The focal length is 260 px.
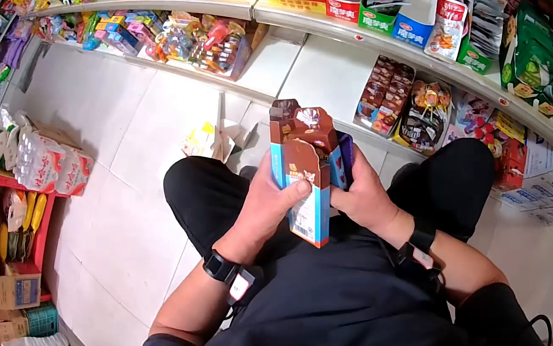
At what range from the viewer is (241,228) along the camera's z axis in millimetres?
351

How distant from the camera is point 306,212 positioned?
0.347 meters

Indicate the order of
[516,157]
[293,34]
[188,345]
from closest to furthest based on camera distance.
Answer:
[188,345], [516,157], [293,34]

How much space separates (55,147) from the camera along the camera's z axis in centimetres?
91.0

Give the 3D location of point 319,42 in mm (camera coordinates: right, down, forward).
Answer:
(153, -460, 830)

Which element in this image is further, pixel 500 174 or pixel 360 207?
pixel 500 174

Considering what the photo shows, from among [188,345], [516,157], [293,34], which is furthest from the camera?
[293,34]

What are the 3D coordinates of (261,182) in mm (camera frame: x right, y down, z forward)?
(-20, 13, 360)

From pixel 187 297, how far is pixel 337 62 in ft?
2.574

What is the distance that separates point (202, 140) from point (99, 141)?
726 mm

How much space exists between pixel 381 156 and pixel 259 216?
2.391 ft

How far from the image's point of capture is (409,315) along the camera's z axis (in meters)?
0.239

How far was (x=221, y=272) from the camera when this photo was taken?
346 millimetres

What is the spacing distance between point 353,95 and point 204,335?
0.759m

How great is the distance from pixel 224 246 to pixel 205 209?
6.80 inches

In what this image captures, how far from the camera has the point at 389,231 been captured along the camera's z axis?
1.084 ft

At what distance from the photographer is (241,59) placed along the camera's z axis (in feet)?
2.873

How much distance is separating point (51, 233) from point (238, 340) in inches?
65.22

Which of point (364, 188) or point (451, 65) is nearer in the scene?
point (364, 188)

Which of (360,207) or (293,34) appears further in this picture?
(293,34)

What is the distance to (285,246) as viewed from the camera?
430mm

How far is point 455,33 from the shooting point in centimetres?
34.7

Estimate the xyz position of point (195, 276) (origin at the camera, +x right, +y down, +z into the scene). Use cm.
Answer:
(-12.2, 15.6, 35.5)
